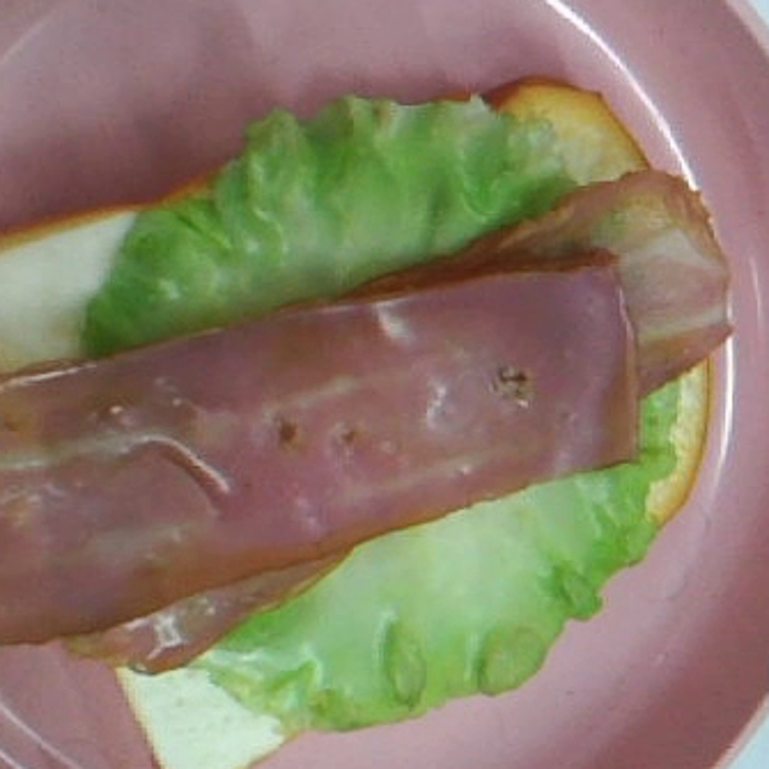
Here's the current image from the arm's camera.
Horizontally speaking, does the bacon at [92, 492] need to move left or right to be in the middle of the image? -> right
On the image's horizontal axis, does the bacon fall left or right of the lettuce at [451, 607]? -> left
Does a forward translation of 43 millimetres leave the gripper's fingertips short of the point level with the bacon? -> yes
